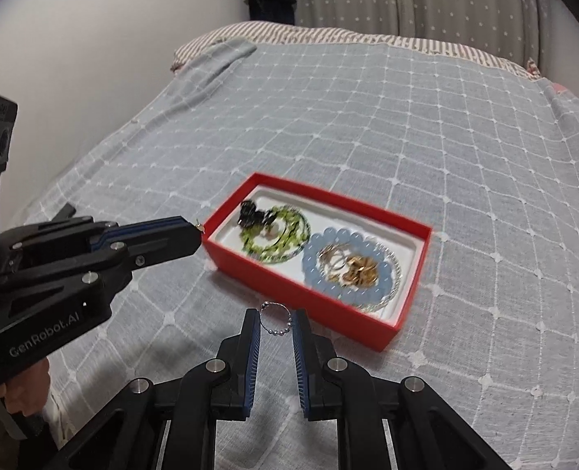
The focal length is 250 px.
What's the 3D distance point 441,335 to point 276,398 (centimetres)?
Roughly 14.3 centimetres.
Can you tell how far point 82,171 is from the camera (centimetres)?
Roughly 49.9 centimetres.
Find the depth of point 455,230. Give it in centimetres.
Roughly 24.5 centimetres.
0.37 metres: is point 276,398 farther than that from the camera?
No.
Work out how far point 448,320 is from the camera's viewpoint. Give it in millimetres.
Roughly 179 millimetres.
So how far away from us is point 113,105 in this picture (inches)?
Roughly 47.8 inches.
